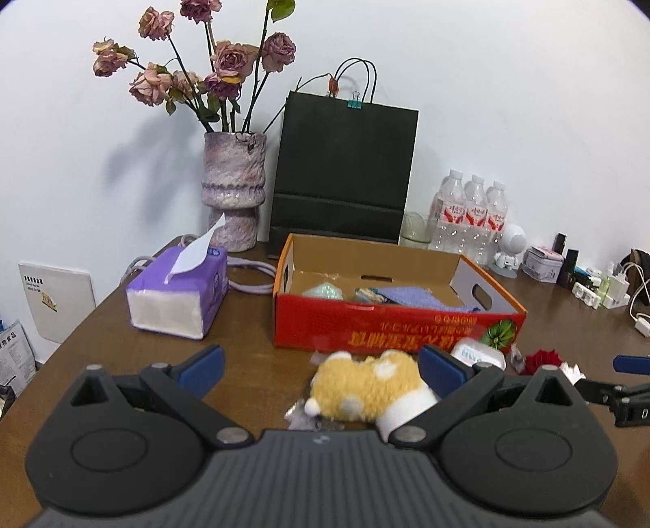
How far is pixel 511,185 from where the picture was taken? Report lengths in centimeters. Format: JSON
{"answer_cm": 66.6}

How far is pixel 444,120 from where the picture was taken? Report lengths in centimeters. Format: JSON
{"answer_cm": 60.5}

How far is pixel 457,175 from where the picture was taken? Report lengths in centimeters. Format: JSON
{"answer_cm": 62.2}

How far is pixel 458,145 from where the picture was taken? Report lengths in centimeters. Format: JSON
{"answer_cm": 62.9}

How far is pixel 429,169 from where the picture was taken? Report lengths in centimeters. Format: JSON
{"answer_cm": 65.6}

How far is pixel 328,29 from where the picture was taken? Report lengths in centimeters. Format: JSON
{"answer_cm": 51.5}

